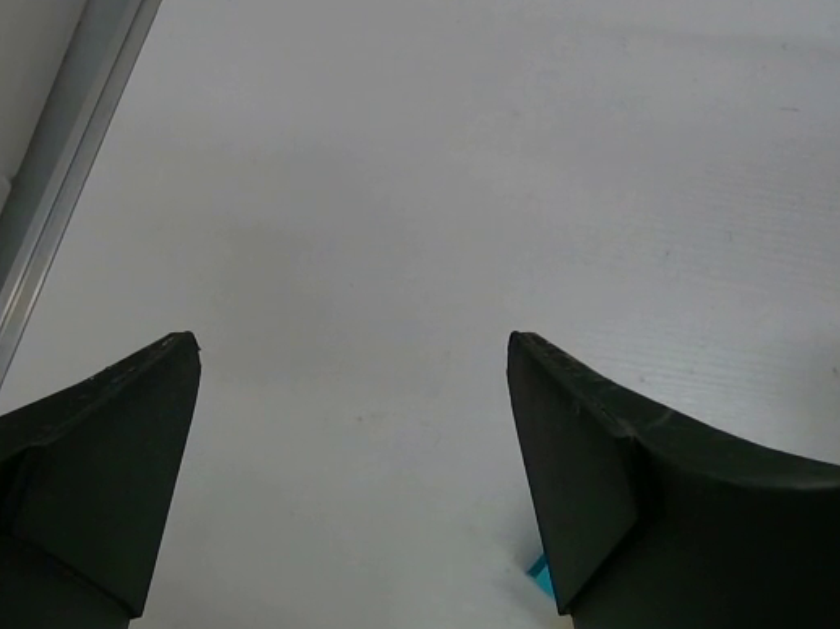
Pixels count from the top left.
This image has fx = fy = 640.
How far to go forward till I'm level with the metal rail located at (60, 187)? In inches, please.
9.0 in.

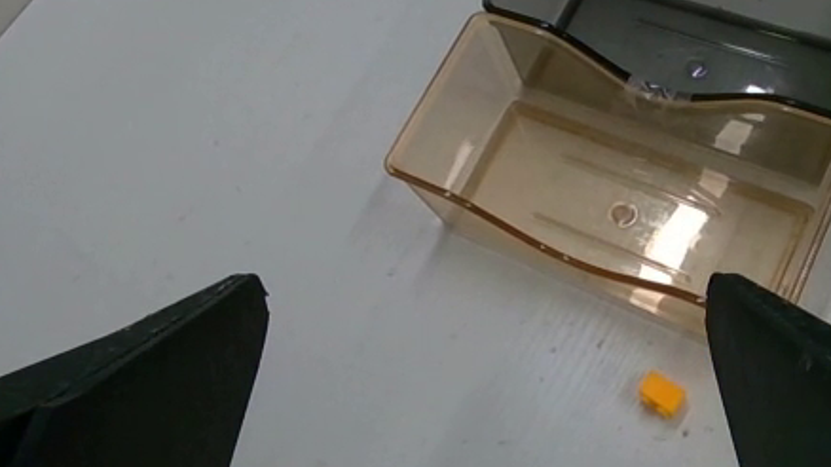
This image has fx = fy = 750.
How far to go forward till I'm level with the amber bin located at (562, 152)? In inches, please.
6.2 in.

